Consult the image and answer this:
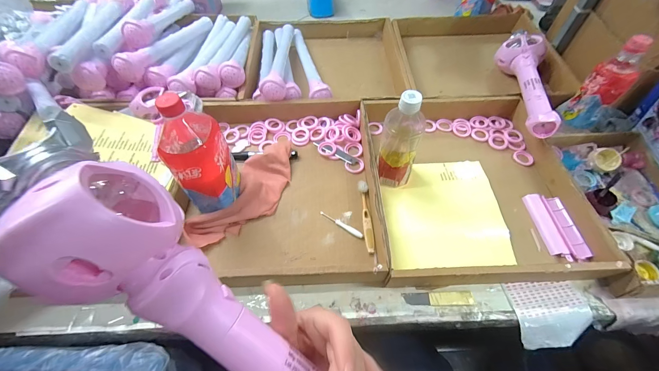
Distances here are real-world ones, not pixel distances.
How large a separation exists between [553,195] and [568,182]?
41mm

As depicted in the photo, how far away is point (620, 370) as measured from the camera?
65.1 centimetres

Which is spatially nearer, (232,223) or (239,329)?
(239,329)

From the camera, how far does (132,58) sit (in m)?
0.56

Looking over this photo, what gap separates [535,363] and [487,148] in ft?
2.08

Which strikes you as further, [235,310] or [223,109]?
[223,109]

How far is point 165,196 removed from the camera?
0.626 ft

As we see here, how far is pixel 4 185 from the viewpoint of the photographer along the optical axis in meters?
0.15

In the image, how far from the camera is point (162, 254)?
0.611 ft

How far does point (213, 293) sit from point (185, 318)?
0.02 meters

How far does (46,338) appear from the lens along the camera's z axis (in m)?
0.40

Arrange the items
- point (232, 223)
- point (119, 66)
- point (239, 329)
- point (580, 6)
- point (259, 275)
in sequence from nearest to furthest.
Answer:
point (239, 329) → point (259, 275) → point (232, 223) → point (119, 66) → point (580, 6)

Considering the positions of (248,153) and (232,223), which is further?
(248,153)

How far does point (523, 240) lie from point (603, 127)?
0.33m

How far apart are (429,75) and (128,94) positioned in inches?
28.00

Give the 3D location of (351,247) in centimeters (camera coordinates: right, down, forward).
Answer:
(3.6, 10.3, 47.0)

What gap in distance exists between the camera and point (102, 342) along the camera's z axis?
1.345 feet

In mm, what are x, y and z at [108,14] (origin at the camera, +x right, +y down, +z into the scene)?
(-487, -377, 629)

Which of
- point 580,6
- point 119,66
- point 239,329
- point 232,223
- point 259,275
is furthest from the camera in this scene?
point 580,6

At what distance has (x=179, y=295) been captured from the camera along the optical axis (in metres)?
0.18

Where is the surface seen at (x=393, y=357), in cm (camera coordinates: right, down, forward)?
(10.7, 28.9, 47.8)

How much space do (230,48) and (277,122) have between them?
237 mm

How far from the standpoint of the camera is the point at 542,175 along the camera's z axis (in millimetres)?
552
